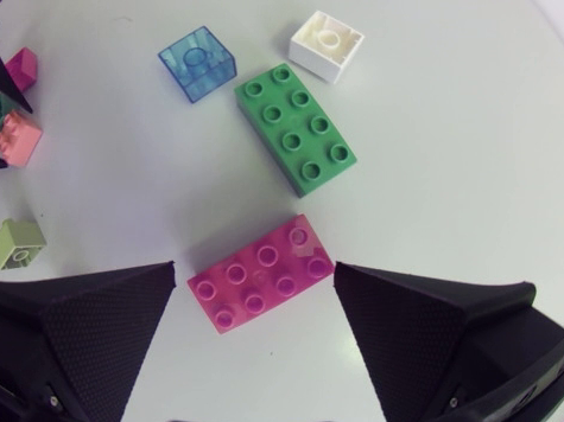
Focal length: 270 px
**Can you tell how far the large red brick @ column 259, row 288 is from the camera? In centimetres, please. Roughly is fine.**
From where the picture was taken, the large red brick @ column 259, row 288 is about 12 cm away.

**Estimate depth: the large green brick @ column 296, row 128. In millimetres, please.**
The range from the camera to the large green brick @ column 296, row 128 is 124 mm.

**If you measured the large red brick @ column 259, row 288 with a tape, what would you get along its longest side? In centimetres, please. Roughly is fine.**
A ruler laid along the large red brick @ column 259, row 288 would read about 6 cm.

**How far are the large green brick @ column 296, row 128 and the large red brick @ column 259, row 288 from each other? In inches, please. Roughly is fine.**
Measured in 3D, the distance from the large green brick @ column 296, row 128 to the large red brick @ column 259, row 288 is 3 in.

